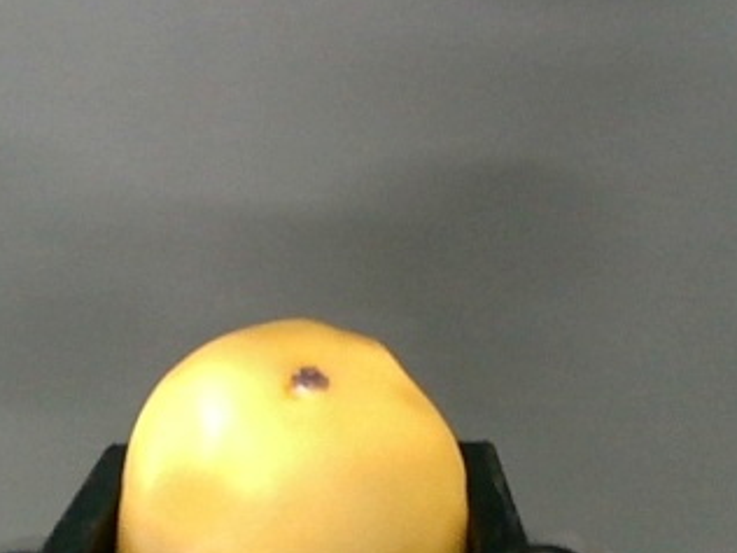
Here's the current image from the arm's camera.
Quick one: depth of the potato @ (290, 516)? Close to 12.4 centimeters.
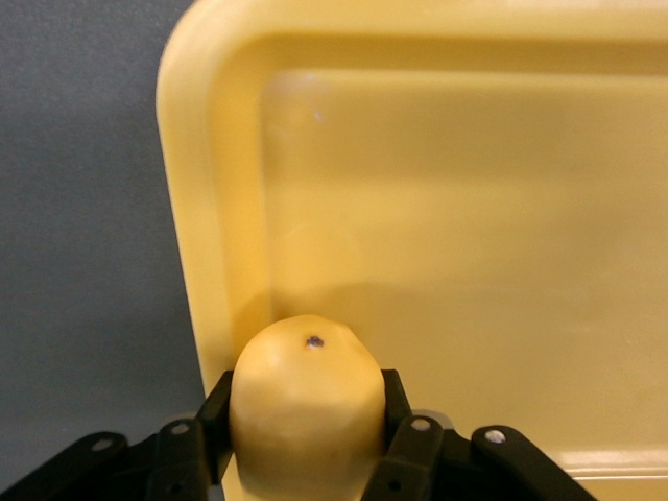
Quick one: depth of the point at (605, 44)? Close to 12.3 centimeters.
